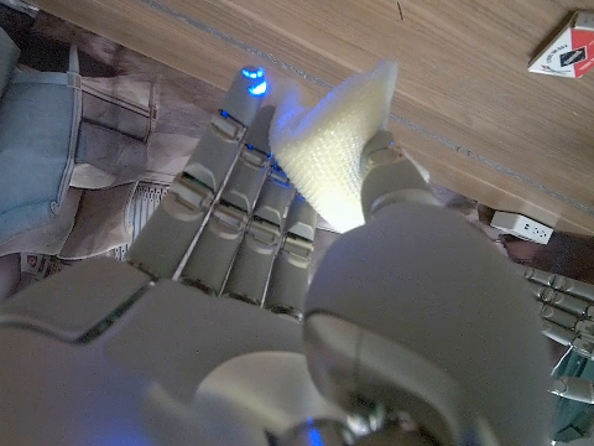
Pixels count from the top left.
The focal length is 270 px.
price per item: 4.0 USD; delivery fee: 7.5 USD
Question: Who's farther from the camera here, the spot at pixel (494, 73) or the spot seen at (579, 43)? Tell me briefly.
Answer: Probably the spot at pixel (494, 73).

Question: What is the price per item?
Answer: The price per item is 4.0 USD.

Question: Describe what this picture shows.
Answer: A grey robotic hand with a blue light on one fingertip holds a pale, textured, soft-looking item near a wood-grain surface, with fabric items, a white power outlet and another robotic hand also in view.

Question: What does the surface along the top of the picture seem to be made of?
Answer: Wood or wood-look laminate

